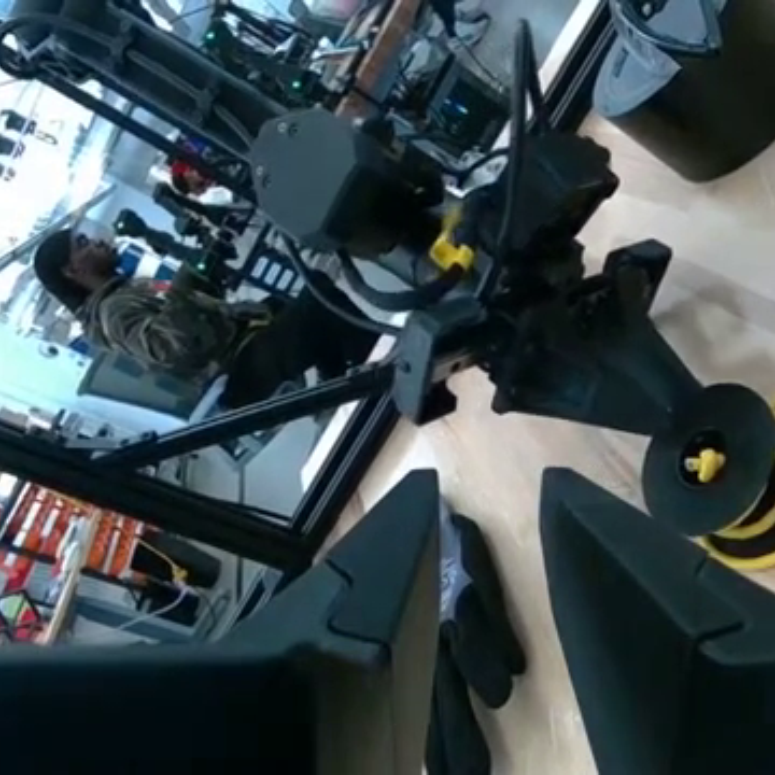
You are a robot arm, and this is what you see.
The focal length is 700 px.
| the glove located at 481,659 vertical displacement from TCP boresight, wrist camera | 20.7 cm down |
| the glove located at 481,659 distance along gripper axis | 19.3 cm |
